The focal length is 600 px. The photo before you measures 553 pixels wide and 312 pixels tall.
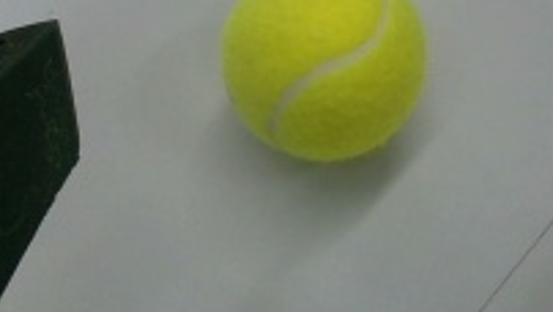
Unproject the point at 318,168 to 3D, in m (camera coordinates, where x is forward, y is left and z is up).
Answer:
(0.213, -0.015, -0.004)

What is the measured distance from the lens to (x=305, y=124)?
0.171 metres

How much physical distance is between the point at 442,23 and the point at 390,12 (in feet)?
0.257

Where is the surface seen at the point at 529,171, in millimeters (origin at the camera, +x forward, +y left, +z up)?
(213, -92, -5)

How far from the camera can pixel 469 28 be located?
236mm

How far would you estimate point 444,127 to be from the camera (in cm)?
21.9

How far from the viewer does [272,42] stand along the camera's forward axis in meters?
0.166

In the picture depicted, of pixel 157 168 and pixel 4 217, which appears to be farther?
pixel 157 168

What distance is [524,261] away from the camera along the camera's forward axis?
0.201 m

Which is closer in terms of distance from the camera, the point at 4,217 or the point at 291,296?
the point at 4,217

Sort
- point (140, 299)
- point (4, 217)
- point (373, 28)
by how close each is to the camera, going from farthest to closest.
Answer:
point (140, 299), point (373, 28), point (4, 217)

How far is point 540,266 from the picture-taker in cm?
20.0

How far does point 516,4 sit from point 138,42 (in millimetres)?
156

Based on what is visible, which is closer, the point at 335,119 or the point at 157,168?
the point at 335,119

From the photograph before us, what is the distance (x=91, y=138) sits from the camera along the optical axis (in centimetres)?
21.8

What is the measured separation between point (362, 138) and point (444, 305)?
0.063m

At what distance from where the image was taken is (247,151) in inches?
8.49

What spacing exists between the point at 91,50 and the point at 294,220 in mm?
104

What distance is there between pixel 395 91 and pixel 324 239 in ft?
0.195

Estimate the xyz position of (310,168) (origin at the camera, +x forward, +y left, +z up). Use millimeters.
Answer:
(213, -12, -4)

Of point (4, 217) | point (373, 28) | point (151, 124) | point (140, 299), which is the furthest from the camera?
point (151, 124)

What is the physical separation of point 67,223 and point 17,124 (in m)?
0.132

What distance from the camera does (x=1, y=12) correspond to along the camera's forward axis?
0.240 meters
